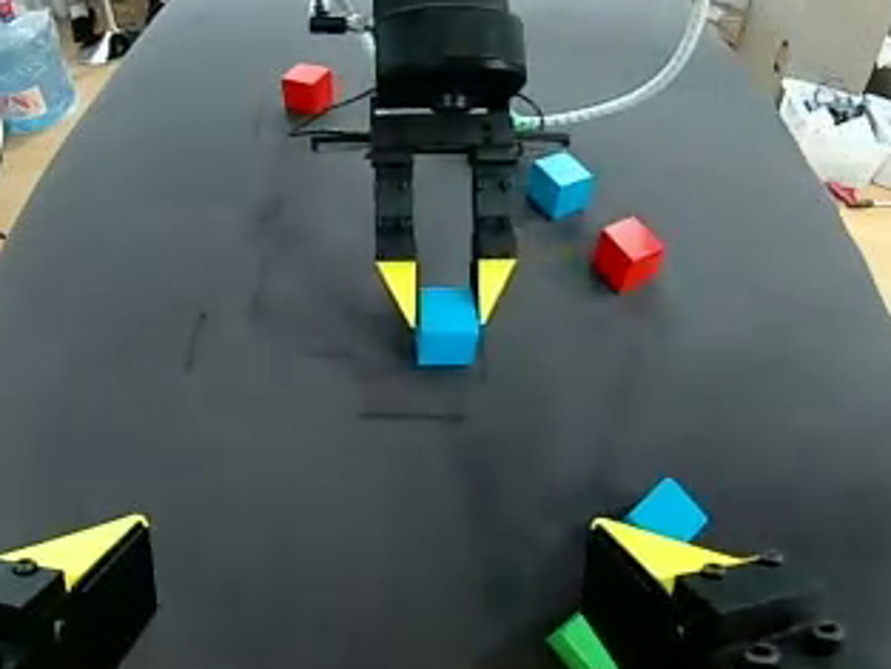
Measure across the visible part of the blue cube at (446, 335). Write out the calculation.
Physical size ≈ 4.1 cm
Edge pixels: (446, 288), (446, 365)
Apparent size = 365 − 288 = 77 px
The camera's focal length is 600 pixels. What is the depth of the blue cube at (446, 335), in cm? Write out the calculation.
Distance = focal length × physical size / apparent size = 600 × 4.1 / 77 = 31.9 cm
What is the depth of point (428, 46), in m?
0.234
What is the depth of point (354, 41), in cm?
55.7
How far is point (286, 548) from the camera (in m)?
0.267
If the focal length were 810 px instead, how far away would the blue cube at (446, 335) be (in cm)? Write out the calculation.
Distance = focal length × physical size / apparent size = 810 × 4.1 / 77 = 43.1 cm
